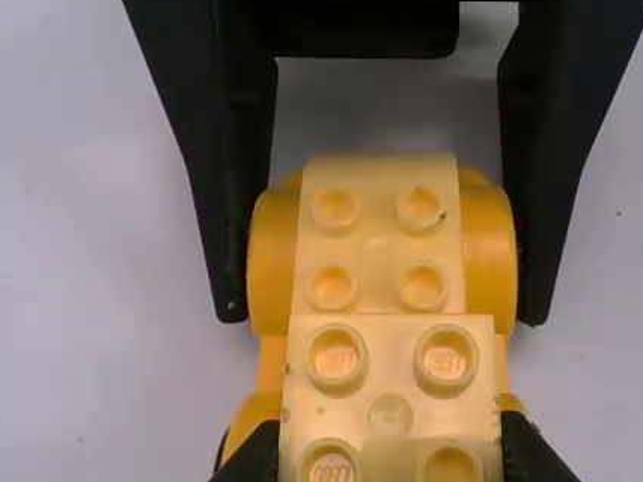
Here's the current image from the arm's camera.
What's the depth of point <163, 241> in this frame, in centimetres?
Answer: About 16.1 centimetres.
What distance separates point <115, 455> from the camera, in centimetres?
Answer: About 13.8 centimetres.
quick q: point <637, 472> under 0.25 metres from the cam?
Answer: Yes.
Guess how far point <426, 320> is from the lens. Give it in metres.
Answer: About 0.093 metres.
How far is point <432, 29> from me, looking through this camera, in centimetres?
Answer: About 15.1 centimetres.
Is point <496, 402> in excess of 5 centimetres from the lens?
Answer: Yes.
